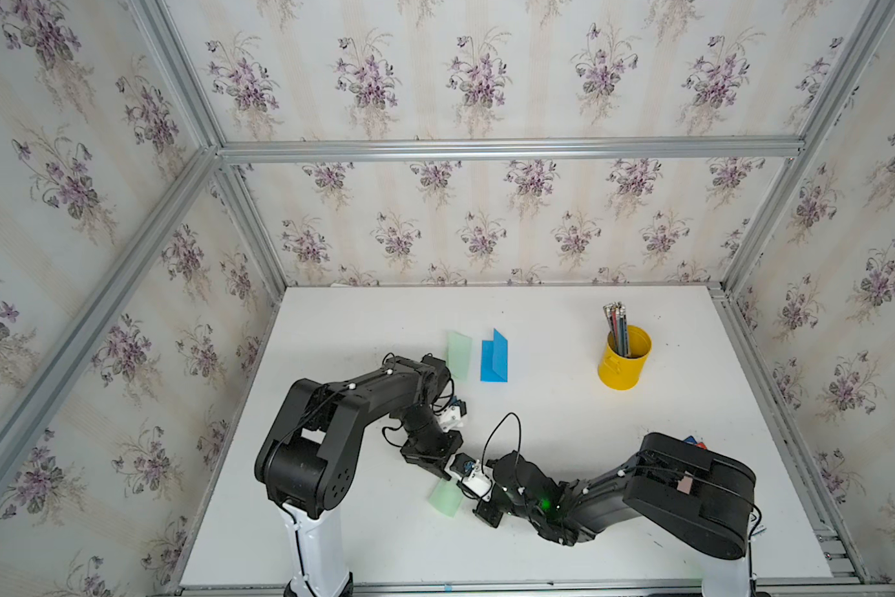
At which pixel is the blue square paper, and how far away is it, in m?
(494, 360), 1.032 m
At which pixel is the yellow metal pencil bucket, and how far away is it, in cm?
(615, 370), 97.0 cm
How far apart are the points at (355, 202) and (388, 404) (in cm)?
63.3
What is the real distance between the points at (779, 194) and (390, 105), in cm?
85.4
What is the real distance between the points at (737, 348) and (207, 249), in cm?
118.9
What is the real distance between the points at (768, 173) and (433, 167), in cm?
74.1
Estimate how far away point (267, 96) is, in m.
0.903
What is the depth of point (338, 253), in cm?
119.3
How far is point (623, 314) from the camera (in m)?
0.946
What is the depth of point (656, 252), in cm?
121.2
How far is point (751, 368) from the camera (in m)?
1.101
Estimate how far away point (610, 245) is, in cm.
119.9
